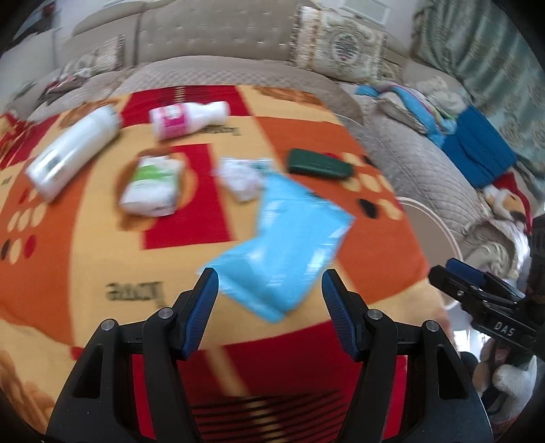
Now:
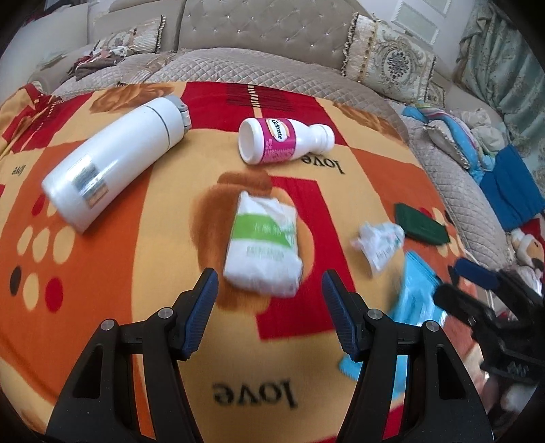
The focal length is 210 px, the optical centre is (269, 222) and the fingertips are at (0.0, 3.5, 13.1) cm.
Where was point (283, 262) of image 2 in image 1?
[156, 190]
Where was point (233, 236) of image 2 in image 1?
[130, 181]
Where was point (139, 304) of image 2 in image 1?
[77, 238]
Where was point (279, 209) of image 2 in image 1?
[164, 161]
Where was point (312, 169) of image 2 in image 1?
[210, 136]
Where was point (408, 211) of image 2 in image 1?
[301, 153]
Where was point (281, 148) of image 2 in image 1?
[175, 124]
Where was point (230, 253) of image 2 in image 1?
[126, 191]
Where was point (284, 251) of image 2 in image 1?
[158, 183]
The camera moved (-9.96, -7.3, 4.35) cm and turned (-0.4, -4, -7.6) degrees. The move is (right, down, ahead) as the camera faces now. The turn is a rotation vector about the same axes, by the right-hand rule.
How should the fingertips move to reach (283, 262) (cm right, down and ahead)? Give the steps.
In image 1: (156, 190)
Lens distortion: too large to triangulate
Depth by eye ~ 14.3 cm
Right of the camera = (x - centre x) * depth / focal length = (283 - 269) * 14.3 / 210 = 1.0 cm
Down from the camera = (y - centre y) * depth / focal length = (262 - 222) * 14.3 / 210 = 2.7 cm
From the fingertips = (right, down, depth) - fingertips = (1.0, 2.7, 14.3) - (0.0, 3.5, 13.1) = (1.0, -0.8, 1.2) cm
Would the fingertips close on that exact spot? maybe
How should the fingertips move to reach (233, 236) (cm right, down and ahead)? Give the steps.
In image 1: (130, 181)
Lens distortion: too large to triangulate
Depth by eye ~ 15.1 cm
Right of the camera = (x - centre x) * depth / focal length = (233 - 269) * 15.1 / 210 = -2.6 cm
Down from the camera = (y - centre y) * depth / focal length = (236 - 222) * 15.1 / 210 = 1.0 cm
From the fingertips = (right, down, depth) - fingertips = (-2.6, 1.0, 15.1) - (0.0, 3.5, 13.1) = (-2.6, -2.5, 2.0) cm
Would the fingertips close on that exact spot? no
